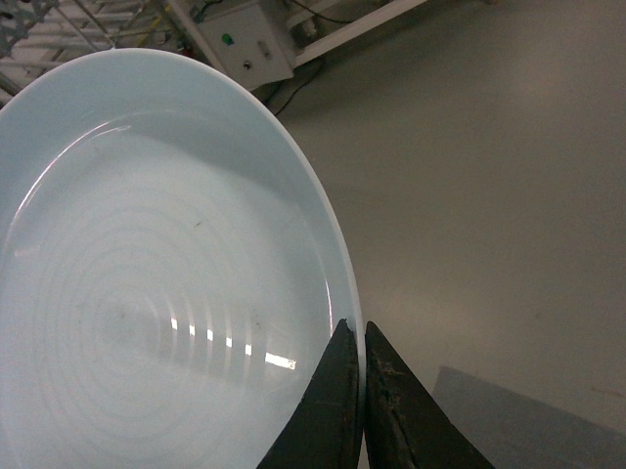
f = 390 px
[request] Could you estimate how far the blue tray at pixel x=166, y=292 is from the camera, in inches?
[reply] 5.1 in
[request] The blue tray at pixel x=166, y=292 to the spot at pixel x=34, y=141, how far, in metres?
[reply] 0.080 m
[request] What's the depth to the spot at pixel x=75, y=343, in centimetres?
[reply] 14.4 cm
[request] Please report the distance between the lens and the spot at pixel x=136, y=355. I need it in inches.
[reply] 5.2 in
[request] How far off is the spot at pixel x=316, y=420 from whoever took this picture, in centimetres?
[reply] 6.7 cm
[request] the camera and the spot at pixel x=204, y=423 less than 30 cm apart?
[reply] Yep
